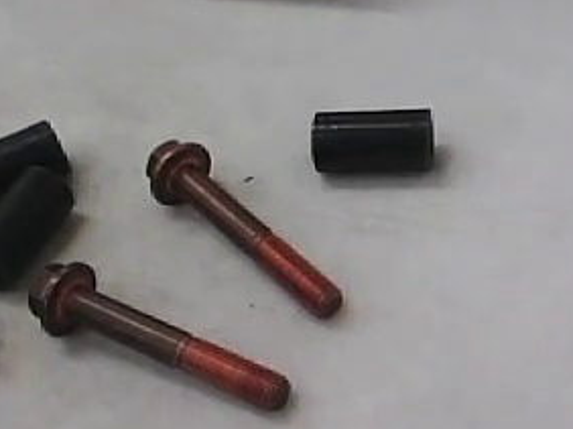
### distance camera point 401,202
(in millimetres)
274 millimetres.

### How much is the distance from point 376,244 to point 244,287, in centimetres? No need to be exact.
4 centimetres.

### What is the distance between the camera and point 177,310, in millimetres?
261 millimetres.

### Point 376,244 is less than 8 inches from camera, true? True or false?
False.

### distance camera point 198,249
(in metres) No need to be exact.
0.27 metres.

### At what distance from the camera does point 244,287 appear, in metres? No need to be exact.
0.26 metres.

